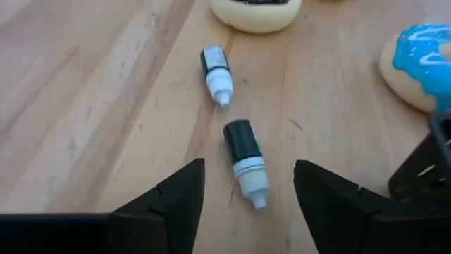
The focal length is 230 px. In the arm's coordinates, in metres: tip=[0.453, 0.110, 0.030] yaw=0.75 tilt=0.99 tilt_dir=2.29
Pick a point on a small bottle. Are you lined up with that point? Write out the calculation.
Small bottle: at (215, 65)
Where the gripper would land if it went straight down: (245, 177)
Gap right in the picture ≈ -0.018 m
Gap up in the picture ≈ 0.077 m
Picture right, in the arm's axes = (cos(yaw), sin(yaw)) = (cos(0.75), sin(0.75)) = (0.732, 0.682)
Picture up, in the arm's axes = (-sin(yaw), cos(yaw)) = (-0.682, 0.732)
Move = gap right · picture right + gap up · picture up = -0.018 · (0.732, 0.682) + 0.077 · (-0.682, 0.732) = (-0.066, 0.044) m
Goal = tip + move = (0.453, 0.110) + (-0.066, 0.044) = (0.387, 0.154) m
Length of the move = √((-0.066)² + 0.044²) = 0.079 m
Lined up (within 0.02 m)? 0.079 ≥ 0.02, so no
